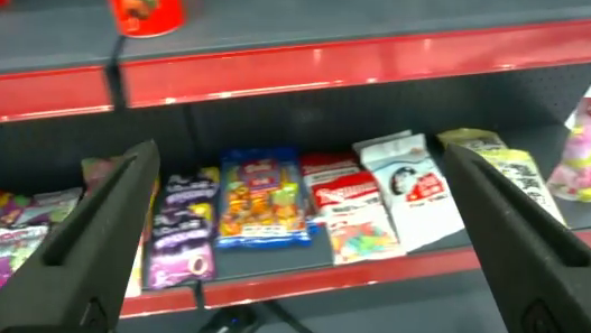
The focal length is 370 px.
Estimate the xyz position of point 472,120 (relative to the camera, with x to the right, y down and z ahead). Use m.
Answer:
(0.397, -0.102, 0.849)

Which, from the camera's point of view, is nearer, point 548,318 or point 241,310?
point 548,318

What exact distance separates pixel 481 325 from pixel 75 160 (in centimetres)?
104.2

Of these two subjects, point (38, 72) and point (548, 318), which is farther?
point (38, 72)

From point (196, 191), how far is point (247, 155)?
125mm

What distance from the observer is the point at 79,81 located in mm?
312

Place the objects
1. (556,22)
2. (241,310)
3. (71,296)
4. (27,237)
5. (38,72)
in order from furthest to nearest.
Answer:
(241,310), (27,237), (556,22), (38,72), (71,296)

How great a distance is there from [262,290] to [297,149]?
0.316m

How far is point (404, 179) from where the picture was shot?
705 mm

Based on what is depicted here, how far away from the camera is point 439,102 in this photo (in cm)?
79.4

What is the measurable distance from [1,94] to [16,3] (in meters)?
0.190

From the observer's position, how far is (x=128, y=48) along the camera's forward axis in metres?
0.326

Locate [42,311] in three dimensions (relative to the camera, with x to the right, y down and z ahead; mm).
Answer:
(-46, 27, 65)

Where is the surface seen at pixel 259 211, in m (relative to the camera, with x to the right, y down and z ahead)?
(-0.065, 0.082, 0.664)

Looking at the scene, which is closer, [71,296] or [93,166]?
[71,296]

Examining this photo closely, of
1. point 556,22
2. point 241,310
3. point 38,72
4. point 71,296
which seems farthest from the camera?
point 241,310

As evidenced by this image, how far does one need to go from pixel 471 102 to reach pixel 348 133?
0.886 feet

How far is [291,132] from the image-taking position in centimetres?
78.0

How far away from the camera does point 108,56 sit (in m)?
0.318

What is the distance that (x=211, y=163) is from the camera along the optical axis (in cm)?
78.8

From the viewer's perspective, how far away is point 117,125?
27.34 inches

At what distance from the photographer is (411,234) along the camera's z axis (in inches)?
26.01

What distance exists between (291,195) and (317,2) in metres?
0.373
